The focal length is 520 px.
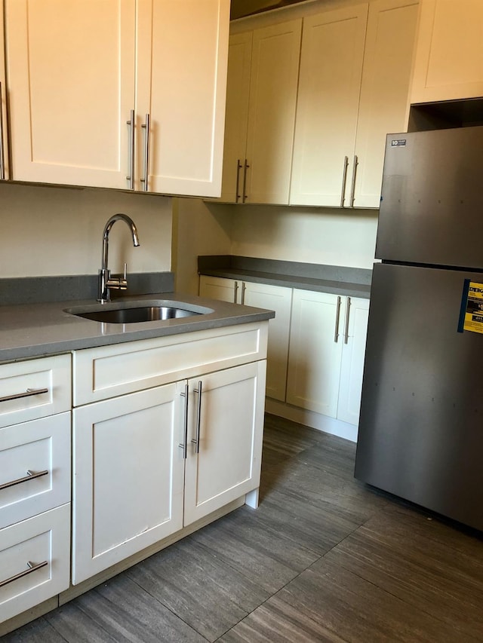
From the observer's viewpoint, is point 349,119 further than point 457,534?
Yes

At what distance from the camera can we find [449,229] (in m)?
2.03

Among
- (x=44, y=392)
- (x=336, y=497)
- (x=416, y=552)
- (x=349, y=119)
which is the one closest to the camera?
(x=44, y=392)

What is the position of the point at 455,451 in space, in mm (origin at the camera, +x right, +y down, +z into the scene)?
(867, 529, 2109)

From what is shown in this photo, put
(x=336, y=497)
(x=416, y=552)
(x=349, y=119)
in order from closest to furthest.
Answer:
(x=416, y=552) < (x=336, y=497) < (x=349, y=119)

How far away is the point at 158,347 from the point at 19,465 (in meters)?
0.53

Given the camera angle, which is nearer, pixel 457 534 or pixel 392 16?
pixel 457 534

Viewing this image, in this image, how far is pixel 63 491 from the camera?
59.2 inches

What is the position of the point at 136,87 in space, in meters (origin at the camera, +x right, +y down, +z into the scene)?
(-0.36, -0.80, 1.79)

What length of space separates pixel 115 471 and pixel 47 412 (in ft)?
1.08

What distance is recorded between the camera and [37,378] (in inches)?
54.7

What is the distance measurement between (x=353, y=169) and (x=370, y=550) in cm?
196

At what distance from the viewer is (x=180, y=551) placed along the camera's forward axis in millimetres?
1951

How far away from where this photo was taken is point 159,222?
2.38m

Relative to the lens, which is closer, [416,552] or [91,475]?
[91,475]

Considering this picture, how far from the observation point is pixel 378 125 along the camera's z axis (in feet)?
9.20

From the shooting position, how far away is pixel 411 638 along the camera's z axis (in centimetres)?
160

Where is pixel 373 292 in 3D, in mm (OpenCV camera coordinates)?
(578, -125, 2271)

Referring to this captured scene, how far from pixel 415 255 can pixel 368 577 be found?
125cm

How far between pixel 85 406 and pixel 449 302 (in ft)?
4.65

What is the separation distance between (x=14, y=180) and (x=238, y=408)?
112 cm

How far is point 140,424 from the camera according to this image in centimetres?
168

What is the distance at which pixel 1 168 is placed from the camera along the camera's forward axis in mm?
1494
